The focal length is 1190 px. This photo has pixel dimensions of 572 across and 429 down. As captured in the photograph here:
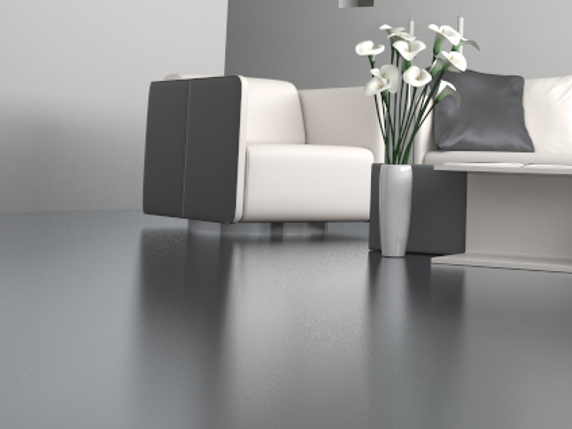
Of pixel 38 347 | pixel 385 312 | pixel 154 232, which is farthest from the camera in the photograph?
pixel 154 232

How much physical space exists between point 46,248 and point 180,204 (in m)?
1.27

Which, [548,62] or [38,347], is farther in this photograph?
[548,62]

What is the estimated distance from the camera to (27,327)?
233cm

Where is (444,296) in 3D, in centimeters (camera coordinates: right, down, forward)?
(39, 20, 296)

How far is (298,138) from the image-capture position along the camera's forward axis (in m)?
5.76

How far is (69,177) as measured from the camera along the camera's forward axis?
6824 mm

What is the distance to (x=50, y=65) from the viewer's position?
6.63m

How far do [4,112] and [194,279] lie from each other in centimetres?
346

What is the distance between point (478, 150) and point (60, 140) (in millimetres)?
2337

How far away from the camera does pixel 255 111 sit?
566 centimetres

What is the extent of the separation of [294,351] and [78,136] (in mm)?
4952

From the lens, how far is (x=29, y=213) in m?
6.39

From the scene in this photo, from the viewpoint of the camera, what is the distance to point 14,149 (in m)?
6.47

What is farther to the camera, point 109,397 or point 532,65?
point 532,65

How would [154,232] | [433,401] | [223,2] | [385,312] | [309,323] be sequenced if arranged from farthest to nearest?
[223,2], [154,232], [385,312], [309,323], [433,401]

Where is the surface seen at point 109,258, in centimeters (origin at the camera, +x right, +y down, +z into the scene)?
(-54, 13, 384)

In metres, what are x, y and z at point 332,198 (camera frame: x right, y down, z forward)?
(0.20, -0.07, 5.20)

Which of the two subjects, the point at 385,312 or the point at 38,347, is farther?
the point at 385,312

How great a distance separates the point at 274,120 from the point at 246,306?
3.09m

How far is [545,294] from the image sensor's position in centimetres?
303

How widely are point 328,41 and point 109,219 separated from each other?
138 inches

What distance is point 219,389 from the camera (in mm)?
1752
